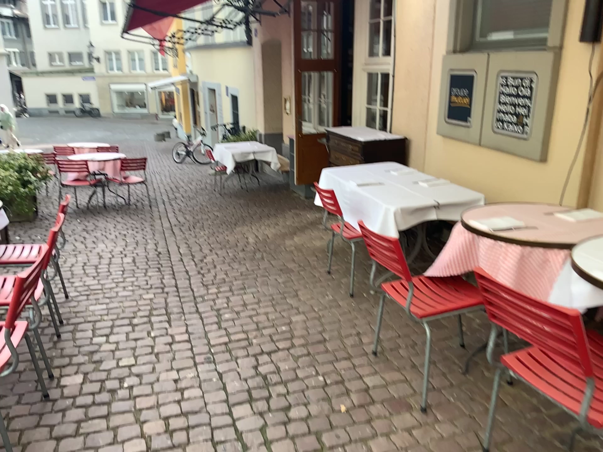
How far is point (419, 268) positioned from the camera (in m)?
3.99

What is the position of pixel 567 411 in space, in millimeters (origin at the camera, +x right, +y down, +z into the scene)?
(953, 653, 1765)

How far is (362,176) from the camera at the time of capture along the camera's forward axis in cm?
416

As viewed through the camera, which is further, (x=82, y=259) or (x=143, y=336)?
(x=82, y=259)

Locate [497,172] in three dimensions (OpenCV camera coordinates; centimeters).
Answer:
(156, -42, 391)

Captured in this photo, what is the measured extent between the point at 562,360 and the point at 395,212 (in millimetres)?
1816

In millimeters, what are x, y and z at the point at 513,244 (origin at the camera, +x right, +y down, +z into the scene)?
(906, 78, 2096)

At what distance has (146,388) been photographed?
2.43 meters

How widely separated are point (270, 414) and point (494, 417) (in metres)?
0.92

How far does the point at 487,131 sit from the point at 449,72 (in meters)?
0.72

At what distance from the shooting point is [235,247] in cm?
494

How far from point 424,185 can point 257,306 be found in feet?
5.11

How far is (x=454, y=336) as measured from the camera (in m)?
2.85

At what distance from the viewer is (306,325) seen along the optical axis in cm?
311

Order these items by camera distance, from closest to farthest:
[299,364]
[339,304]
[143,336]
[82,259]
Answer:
1. [299,364]
2. [143,336]
3. [339,304]
4. [82,259]

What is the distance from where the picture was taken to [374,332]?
2.92 metres

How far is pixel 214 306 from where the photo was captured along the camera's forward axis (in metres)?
3.48

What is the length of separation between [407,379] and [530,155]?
6.40 ft

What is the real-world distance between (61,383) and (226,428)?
0.93 meters

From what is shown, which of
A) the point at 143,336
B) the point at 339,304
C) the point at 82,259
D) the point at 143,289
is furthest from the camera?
the point at 82,259

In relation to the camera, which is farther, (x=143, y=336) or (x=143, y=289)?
(x=143, y=289)

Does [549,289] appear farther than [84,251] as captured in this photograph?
No

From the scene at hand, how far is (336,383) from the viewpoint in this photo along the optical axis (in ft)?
7.95
